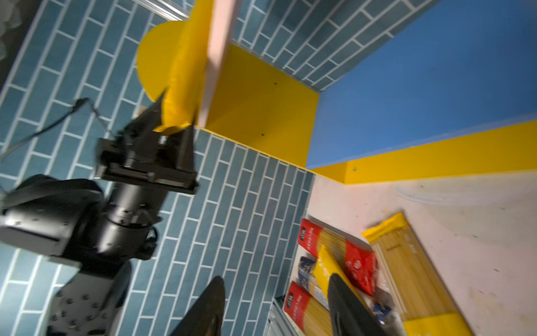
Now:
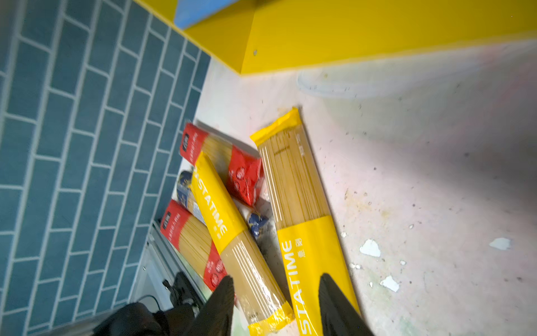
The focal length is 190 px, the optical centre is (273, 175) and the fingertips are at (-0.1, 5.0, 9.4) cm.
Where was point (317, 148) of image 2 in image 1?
[428, 246]
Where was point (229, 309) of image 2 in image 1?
out of view
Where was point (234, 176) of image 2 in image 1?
[351, 266]
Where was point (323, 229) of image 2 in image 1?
[453, 326]
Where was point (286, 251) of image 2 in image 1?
out of view
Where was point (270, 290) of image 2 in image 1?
out of view
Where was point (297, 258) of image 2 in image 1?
out of view
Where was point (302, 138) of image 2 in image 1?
[411, 237]
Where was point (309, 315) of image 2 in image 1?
out of view
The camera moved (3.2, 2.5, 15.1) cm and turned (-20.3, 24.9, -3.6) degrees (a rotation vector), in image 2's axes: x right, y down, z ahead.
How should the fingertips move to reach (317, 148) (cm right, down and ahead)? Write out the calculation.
Same point in image 1: (428, 246)
Lens distortion: small, but non-square pixels can throw off triangulation
Depth ~ 27.5 cm
Right of the camera ~ 6.5 cm
Down from the camera ~ -3.7 cm
Offset = (right, down, depth) - fingertips = (6.5, -3.7, 27.5) - (-0.1, 5.0, 9.4) = (6.6, -8.7, 18.1) cm
Would closing now pinch that exact spot? no
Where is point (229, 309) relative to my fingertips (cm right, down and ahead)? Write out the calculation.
Same point in image 1: out of view, so can't triangulate
Depth ~ 8.6 cm
Right of the camera ~ -2.0 cm
Down from the camera ~ 5.7 cm
Offset = (right, down, depth) - fingertips = (-2.0, 5.7, 8.6) - (-0.1, 5.0, 9.4) = (-1.9, 0.7, -0.8) cm
Would closing now pinch that exact spot? yes
